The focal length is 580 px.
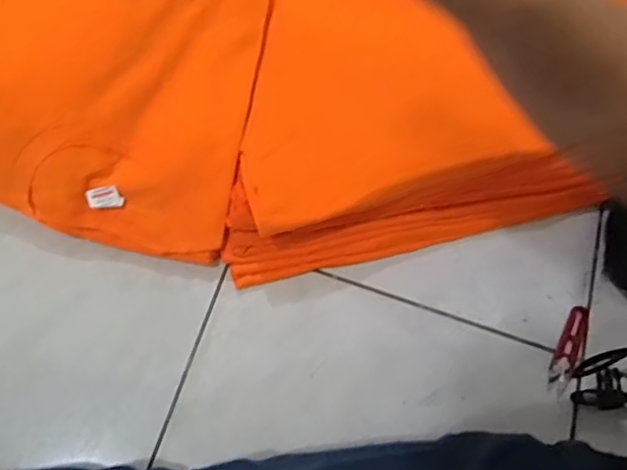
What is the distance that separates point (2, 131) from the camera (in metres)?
0.537

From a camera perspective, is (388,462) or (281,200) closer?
(388,462)

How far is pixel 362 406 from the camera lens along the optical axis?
60.4 cm

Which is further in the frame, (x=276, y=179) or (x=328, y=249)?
(x=328, y=249)

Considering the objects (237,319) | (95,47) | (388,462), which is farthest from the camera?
(237,319)

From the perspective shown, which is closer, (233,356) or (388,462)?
(388,462)

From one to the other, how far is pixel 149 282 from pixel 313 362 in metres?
0.197

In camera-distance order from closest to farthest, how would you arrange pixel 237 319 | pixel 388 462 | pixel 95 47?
pixel 388 462 → pixel 95 47 → pixel 237 319

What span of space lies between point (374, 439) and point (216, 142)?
1.137 ft

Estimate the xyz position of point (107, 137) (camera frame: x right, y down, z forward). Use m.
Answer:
(-0.208, -0.098, 0.569)

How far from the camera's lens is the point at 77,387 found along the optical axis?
57.1 centimetres

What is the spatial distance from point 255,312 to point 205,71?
26.1 cm

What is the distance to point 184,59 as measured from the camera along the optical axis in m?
0.586

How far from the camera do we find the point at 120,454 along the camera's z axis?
56.1cm

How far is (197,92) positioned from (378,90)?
187 mm

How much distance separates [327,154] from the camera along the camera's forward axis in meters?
0.591

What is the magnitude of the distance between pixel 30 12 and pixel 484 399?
0.598m

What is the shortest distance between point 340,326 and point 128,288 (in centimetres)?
23.3

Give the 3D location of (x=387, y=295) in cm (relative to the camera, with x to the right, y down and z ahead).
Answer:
(8.1, 6.7, 65.1)

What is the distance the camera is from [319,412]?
597 millimetres

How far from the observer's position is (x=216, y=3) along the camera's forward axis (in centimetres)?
58.2

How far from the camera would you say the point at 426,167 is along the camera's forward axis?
593 millimetres

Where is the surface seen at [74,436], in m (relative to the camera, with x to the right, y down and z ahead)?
(-0.235, 0.197, 0.558)
